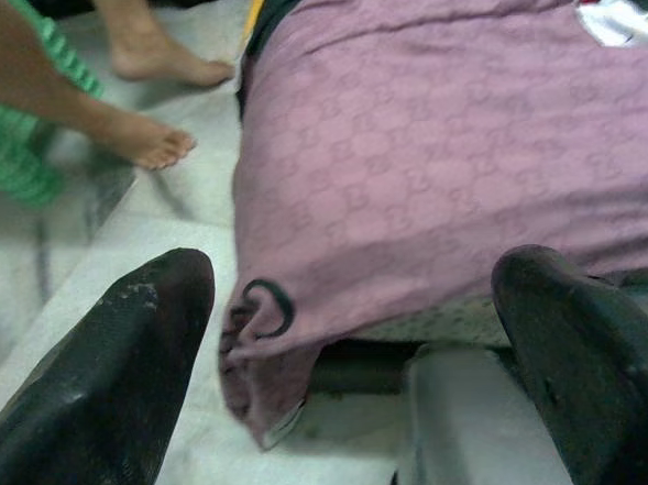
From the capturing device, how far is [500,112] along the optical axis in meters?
0.252

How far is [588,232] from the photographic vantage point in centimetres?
21.2

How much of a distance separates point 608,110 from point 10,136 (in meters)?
0.894

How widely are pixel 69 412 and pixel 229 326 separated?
0.784 ft

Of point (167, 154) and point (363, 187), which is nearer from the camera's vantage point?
point (363, 187)

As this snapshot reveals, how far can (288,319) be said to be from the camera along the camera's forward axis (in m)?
0.261

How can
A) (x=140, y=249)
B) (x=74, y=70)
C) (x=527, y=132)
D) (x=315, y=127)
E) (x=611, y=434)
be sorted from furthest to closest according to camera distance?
1. (x=74, y=70)
2. (x=140, y=249)
3. (x=315, y=127)
4. (x=527, y=132)
5. (x=611, y=434)

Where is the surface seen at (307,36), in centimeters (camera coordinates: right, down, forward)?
(-1.3, -15.3, 33.3)

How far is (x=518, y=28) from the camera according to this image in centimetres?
28.5

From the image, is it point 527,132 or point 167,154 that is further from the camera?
point 167,154

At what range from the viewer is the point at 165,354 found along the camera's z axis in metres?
0.073

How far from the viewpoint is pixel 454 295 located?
0.228 metres

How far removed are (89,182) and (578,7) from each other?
83.7cm

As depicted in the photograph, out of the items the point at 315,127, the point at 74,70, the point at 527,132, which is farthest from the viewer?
the point at 74,70

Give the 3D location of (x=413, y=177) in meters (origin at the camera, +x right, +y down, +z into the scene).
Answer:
(0.048, -0.035, 0.241)

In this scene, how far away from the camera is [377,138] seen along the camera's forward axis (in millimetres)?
259

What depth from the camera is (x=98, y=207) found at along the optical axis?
82.9 cm

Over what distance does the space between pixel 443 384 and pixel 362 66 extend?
210mm

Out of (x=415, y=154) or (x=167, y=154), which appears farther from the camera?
(x=167, y=154)

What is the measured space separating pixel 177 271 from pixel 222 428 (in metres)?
0.607

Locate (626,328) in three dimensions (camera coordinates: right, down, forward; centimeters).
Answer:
(4.3, 1.2, 6.3)

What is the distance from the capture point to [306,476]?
0.577 m

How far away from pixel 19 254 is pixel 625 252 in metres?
0.913
